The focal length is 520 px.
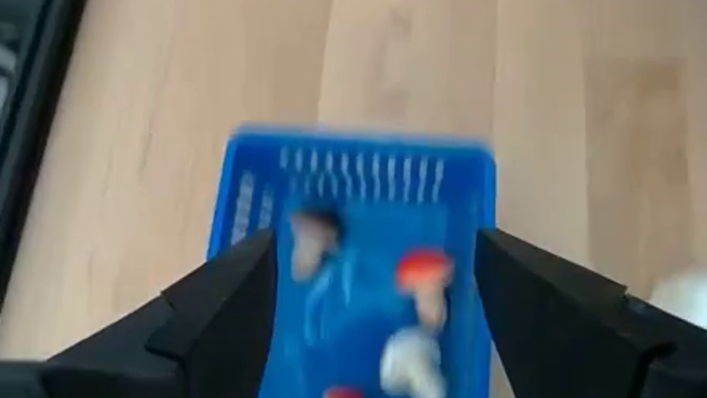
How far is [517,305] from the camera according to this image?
91 millimetres

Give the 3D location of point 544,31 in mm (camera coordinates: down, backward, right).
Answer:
(-90, -276, 102)

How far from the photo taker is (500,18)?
280 millimetres

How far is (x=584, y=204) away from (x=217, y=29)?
0.219 meters

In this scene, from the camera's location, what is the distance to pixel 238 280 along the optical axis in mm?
79

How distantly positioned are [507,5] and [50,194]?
0.893ft

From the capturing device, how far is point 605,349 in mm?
68

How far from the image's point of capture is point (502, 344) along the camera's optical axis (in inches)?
3.82

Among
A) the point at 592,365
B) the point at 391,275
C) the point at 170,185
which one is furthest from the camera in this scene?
the point at 170,185

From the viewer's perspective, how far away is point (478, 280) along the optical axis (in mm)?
110

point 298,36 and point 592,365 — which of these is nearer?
point 592,365

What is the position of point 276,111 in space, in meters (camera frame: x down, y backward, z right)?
(-0.048, -0.280, -0.042)

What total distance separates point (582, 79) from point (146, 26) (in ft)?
0.809

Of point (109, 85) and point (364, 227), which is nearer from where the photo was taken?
point (364, 227)

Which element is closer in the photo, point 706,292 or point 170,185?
point 706,292

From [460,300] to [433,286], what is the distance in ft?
0.047

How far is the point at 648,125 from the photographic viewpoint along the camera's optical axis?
0.260 meters

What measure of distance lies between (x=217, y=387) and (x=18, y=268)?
0.261 metres

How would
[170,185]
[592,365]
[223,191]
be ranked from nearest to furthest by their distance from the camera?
[592,365], [223,191], [170,185]

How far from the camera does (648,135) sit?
0.848 feet

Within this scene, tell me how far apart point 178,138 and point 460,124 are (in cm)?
15.2

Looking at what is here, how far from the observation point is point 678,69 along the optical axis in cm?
26.4

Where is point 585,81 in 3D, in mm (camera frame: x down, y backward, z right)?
(-61, -268, 119)
